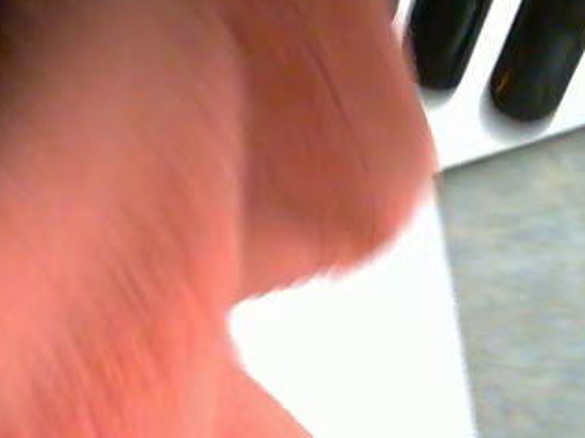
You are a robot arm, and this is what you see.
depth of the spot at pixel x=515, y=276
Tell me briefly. Looking through the camera, the spot at pixel x=515, y=276 is about 74 cm away.
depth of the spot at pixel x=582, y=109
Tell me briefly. Looking through the camera, the spot at pixel x=582, y=109 is about 77 cm away.
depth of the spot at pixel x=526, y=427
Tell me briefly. Looking through the camera, the spot at pixel x=526, y=427 is about 65 cm away.
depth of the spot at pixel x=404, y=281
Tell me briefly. Looking through the camera, the spot at pixel x=404, y=281 is about 58 cm away.
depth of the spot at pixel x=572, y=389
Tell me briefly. Looking through the camera, the spot at pixel x=572, y=389 is about 65 cm away.
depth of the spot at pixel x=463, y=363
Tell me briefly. Looking through the camera, the spot at pixel x=463, y=363 is about 70 cm away.
